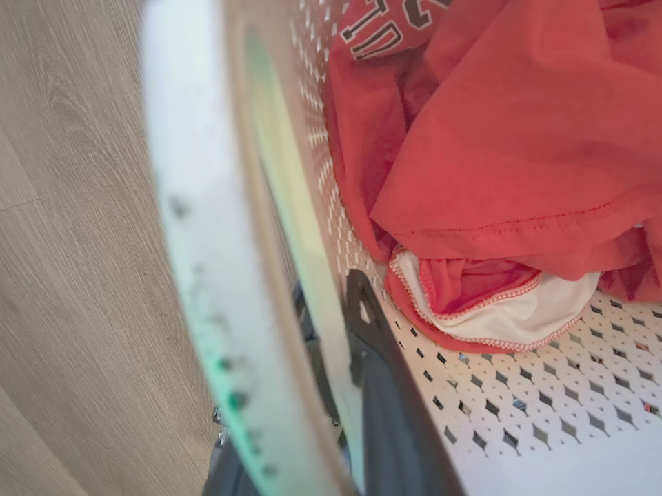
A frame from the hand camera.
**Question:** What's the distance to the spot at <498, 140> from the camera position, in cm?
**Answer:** Approximately 11cm.

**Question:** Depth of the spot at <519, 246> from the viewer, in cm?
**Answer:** Depth: 14cm.

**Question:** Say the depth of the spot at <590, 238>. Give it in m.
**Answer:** I'd estimate 0.13m.

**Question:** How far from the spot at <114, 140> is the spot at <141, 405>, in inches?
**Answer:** It's about 14in.

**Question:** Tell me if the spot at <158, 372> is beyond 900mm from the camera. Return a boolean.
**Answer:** False

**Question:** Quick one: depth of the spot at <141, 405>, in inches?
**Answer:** Approximately 19in.

